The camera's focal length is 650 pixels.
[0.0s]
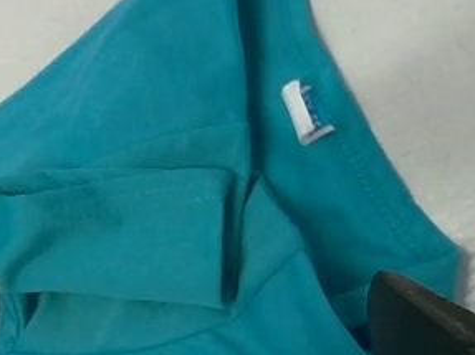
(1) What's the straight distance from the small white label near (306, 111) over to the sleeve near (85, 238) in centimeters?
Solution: around 11.0 cm
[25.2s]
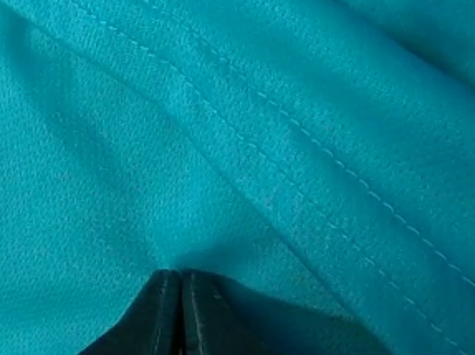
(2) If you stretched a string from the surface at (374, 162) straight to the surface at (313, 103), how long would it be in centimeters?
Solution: around 1.5 cm
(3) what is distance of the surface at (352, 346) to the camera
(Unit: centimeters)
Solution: around 11.9 cm
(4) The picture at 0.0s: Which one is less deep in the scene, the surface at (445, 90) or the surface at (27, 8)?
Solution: the surface at (445, 90)
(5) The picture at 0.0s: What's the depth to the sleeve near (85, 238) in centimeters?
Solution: around 28.4 cm
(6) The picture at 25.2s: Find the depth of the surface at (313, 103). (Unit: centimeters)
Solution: around 11.3 cm
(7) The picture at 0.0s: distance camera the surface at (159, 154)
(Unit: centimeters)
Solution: around 29.1 cm
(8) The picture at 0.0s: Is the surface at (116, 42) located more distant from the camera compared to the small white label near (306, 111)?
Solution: yep
